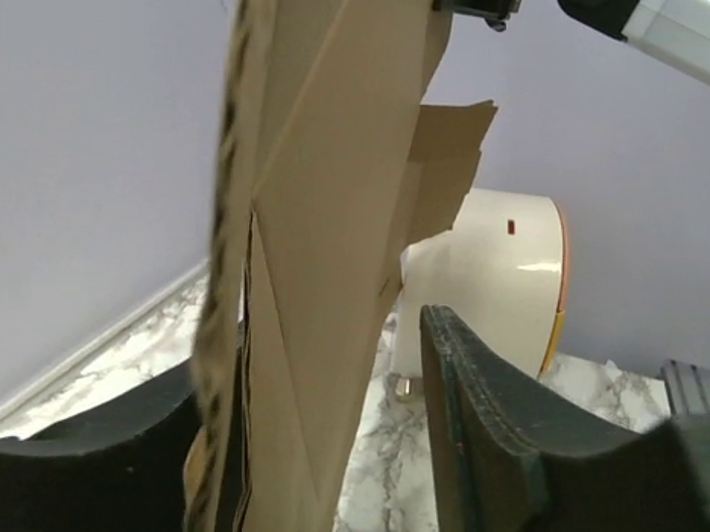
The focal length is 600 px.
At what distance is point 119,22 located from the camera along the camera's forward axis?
67.9 centimetres

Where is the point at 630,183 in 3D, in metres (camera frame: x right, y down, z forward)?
(0.377, -0.113, 0.797)

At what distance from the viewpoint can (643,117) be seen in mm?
755

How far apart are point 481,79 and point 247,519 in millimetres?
783

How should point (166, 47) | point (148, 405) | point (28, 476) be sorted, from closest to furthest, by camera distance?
point (28, 476)
point (148, 405)
point (166, 47)

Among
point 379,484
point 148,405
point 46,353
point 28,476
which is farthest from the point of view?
point 46,353

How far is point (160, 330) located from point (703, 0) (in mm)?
705

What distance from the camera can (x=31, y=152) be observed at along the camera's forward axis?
613mm

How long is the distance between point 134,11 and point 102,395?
0.45 m

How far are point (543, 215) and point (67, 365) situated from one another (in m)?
0.58

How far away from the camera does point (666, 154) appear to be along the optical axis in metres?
0.77

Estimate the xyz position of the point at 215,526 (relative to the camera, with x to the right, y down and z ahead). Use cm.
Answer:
(-2.0, 3.8, 8.9)

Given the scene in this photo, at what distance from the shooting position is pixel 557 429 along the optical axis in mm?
72

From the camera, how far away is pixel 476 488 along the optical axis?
0.07 meters

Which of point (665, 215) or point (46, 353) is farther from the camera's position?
point (665, 215)

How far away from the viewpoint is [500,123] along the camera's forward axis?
0.82m

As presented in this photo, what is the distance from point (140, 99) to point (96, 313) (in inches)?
11.00

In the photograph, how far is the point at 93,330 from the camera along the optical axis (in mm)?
782

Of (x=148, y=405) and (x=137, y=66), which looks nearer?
(x=148, y=405)

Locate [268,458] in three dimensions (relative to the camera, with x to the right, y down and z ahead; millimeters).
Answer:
(-17, 38, 121)

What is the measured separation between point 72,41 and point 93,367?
1.216 feet

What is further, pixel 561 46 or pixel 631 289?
pixel 631 289

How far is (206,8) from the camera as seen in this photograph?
2.706 ft
